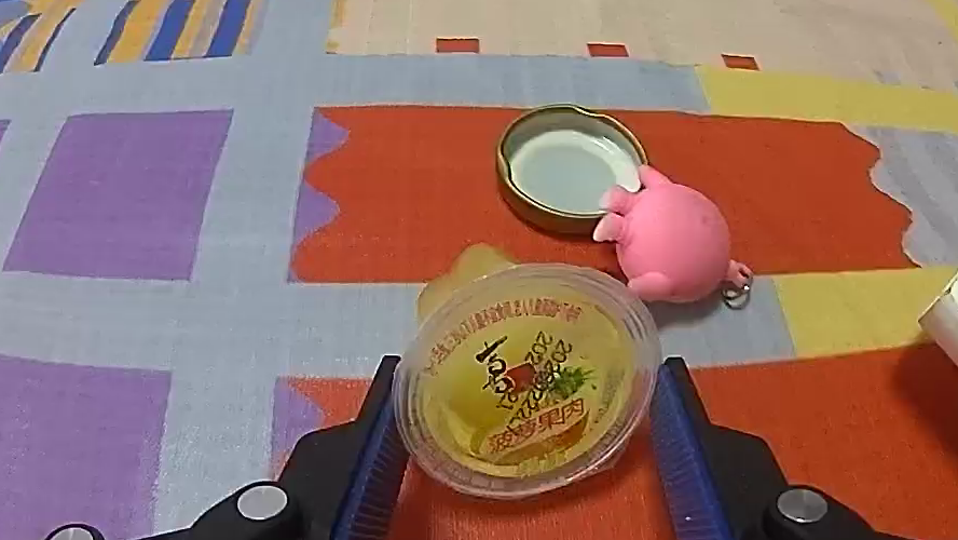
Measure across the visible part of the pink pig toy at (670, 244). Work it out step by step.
Real size ≈ 3.5 cm
Opposite edges: (623, 184), (713, 298)
Size in pixels = √((713 − 623)² + (298 − 184)²) = 145 px
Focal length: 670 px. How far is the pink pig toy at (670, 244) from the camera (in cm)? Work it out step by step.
Depth = focal length × real size / size in pixels = 670 × 3.5 / 145 = 16.2 cm
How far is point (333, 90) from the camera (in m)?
0.20
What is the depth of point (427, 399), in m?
0.10
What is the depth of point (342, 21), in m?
0.22
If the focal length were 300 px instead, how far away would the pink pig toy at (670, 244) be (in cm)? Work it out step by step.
Depth = focal length × real size / size in pixels = 300 × 3.5 / 145 = 7.2 cm
